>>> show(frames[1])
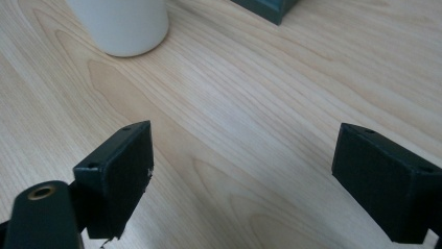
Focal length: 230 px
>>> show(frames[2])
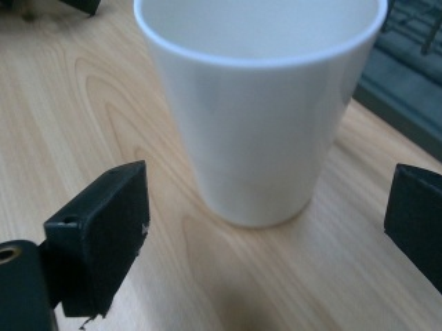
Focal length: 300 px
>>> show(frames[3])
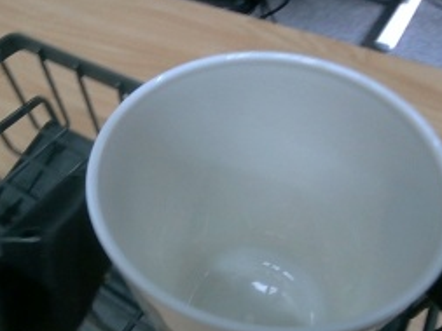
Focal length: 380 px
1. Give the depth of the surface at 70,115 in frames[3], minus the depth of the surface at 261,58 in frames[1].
0.13 m
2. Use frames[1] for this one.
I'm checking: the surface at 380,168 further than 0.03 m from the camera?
Yes
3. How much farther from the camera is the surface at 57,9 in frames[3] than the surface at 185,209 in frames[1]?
0.29 m
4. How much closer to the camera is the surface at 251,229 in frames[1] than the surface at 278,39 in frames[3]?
0.25 m
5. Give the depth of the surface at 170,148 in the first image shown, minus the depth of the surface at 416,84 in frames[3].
-0.18 m
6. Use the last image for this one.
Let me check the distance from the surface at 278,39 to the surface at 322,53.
Roughly 0.05 m
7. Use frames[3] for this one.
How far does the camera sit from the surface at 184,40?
Roughly 0.37 m
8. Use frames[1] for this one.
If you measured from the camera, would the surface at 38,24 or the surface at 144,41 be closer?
The surface at 144,41
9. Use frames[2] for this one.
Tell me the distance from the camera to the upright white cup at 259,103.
Roughly 0.08 m
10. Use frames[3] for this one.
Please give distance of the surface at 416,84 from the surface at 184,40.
Roughly 0.21 m
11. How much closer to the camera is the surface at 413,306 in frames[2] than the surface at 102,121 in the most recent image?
0.17 m
